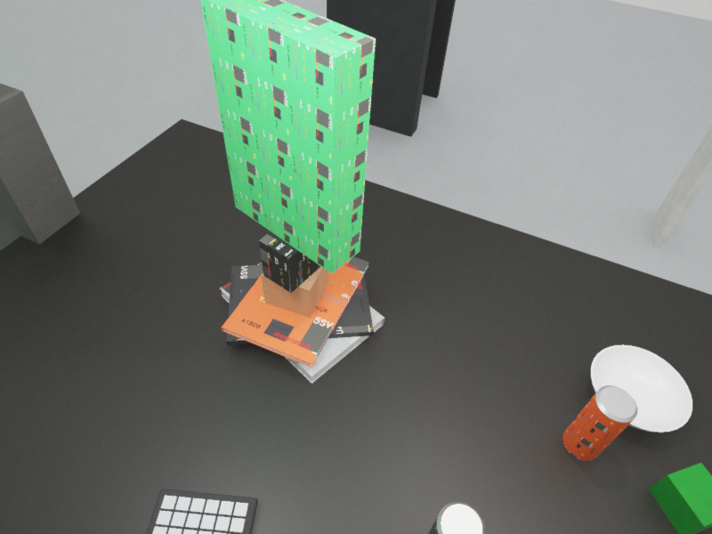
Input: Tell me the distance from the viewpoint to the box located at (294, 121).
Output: Approximately 22.6 in.
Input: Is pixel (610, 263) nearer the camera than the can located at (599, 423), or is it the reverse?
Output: The can located at (599, 423) is closer to the camera.
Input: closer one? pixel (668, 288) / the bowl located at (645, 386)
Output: the bowl located at (645, 386)
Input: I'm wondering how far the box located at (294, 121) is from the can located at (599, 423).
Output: roughly 21.6 in
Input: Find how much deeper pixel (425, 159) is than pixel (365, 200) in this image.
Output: 53.5 in more distance.
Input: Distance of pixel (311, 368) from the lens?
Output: 31.6 in.
